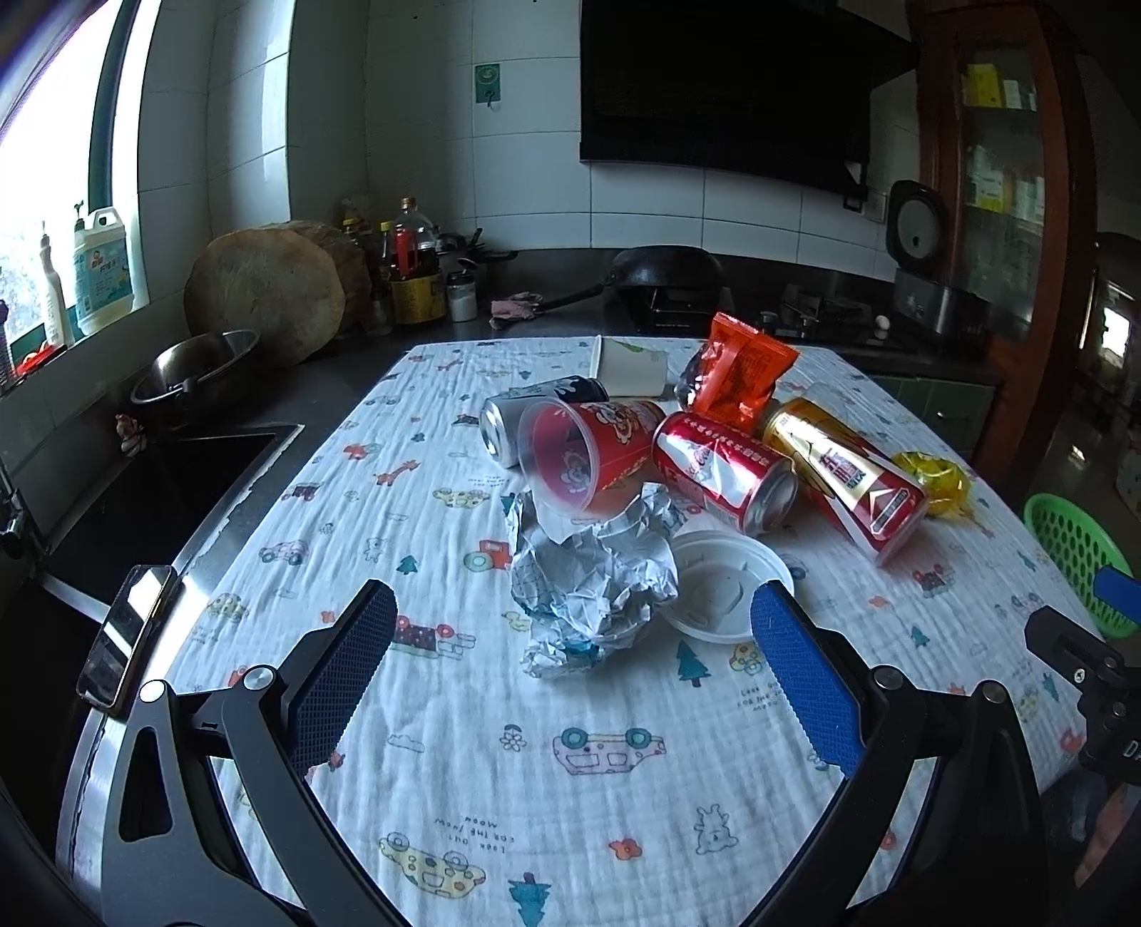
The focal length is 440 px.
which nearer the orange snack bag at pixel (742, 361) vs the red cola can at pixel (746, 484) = red cola can
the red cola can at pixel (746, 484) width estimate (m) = 0.061
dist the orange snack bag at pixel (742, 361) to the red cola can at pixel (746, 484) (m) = 0.120
